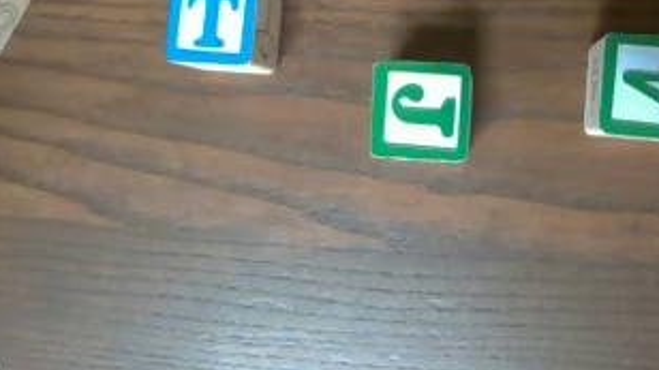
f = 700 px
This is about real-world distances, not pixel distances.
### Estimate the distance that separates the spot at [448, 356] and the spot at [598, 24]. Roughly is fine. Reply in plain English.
About 0.12 m, straight-line.

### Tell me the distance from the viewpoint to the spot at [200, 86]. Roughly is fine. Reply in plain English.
It's roughly 0.26 m from the lens.

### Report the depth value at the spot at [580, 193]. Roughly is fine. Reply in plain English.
Looks like 0.23 m.

